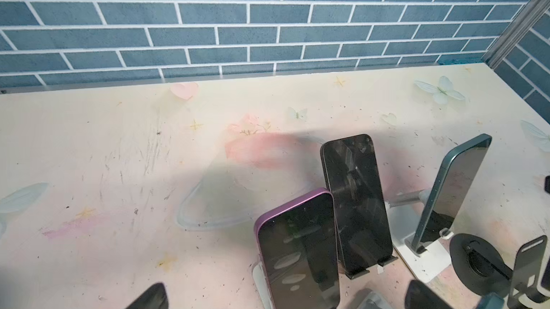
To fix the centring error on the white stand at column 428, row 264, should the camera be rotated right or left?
Right
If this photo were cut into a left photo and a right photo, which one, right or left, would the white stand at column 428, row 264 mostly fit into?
Right
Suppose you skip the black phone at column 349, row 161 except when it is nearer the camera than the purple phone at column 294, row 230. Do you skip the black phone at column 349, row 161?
Yes
